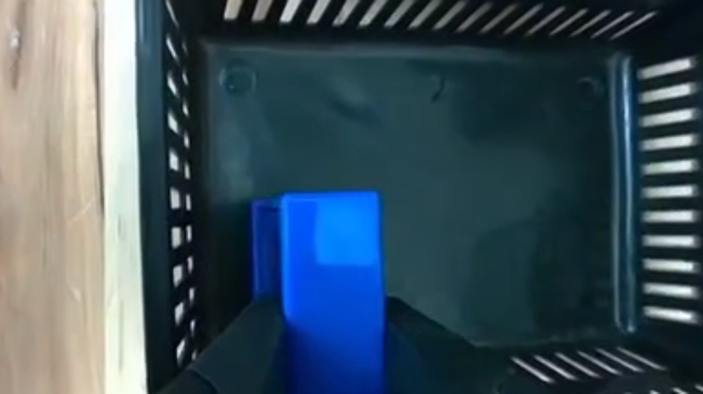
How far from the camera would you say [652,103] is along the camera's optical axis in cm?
18.7

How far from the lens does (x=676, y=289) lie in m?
0.18

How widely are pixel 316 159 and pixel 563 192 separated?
7.8 cm

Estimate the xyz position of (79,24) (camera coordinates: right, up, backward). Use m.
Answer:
(-0.067, 0.043, -0.141)

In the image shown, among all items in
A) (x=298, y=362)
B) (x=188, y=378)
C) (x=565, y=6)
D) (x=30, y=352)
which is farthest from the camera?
(x=565, y=6)

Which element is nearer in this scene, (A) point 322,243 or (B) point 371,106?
(A) point 322,243

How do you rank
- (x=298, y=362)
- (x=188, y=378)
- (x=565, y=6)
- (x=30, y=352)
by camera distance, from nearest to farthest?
(x=188, y=378) < (x=298, y=362) < (x=30, y=352) < (x=565, y=6)

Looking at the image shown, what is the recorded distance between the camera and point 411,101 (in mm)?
171

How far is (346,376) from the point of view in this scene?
0.09m

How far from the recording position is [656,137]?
18.6 centimetres

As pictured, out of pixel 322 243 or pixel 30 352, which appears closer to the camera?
pixel 322 243

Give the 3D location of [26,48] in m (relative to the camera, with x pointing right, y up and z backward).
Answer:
(-0.079, 0.036, -0.136)

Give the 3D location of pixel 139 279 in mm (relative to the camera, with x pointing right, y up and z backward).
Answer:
(-54, -21, -144)

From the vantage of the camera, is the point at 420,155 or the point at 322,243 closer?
the point at 322,243

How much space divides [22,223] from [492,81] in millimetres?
134

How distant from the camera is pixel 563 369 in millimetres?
170

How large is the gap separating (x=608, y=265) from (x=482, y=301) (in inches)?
1.73

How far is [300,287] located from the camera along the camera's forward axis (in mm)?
93

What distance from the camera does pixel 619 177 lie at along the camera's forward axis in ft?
0.63

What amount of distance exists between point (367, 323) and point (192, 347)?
4.4 centimetres

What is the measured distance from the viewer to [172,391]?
2.62 inches

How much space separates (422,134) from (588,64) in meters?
0.06

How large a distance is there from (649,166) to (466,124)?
0.06 metres
